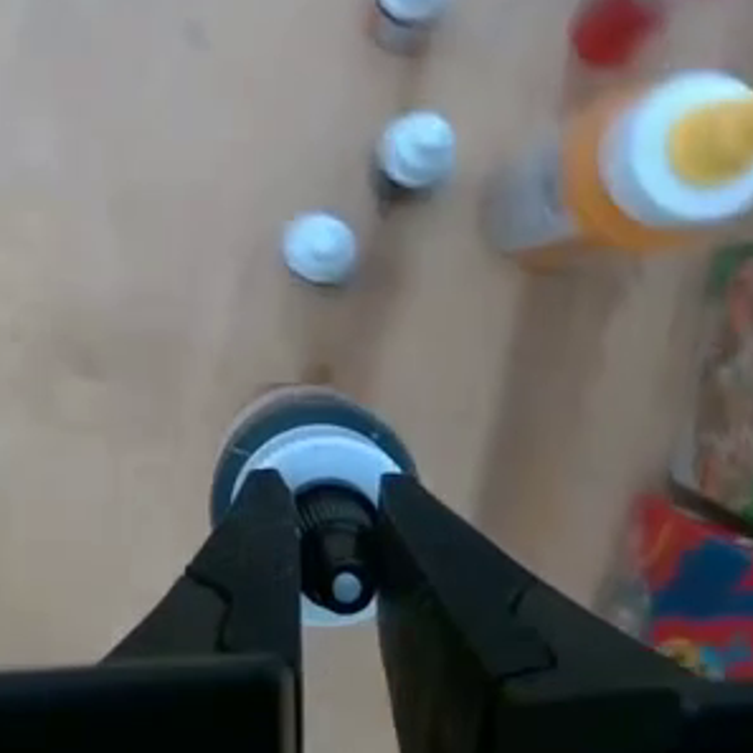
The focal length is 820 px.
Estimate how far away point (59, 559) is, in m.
0.25
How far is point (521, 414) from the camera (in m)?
0.25
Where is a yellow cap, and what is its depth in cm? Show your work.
Position in the image: (736, 133)
Opposite edges: (729, 100), (751, 165)
Span in the image = sqrt((751 - 729)**2 + (165 - 100)**2) = 69 px
Physical span ~ 1.1 cm
Distance from the camera = focal length * physical span / span in the image = 820 * 1.1 / 69 = 13.1 cm
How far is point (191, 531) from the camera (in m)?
0.25
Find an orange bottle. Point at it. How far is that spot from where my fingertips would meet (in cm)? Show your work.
Where the fingertips would meet: pixel (336, 504), depth ~ 11.0 cm
Orange bottle: pixel (655, 166), depth ~ 15.0 cm
Forward = object depth - fingertip depth = 15.0 - 11.0 = 4.0 cm
Right of the fingertips ~ 6.3 cm
Down from the fingertips ~ -5.5 cm
Total distance = sqrt(forward**2 + right**2 + down**2) = sqrt(4.0**2 + 6.3**2 + (-5.5)**2) = 9.3 cm
